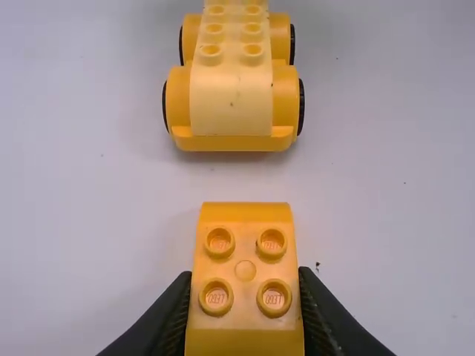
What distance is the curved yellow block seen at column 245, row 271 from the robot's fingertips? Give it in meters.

The gap is 0.012m.

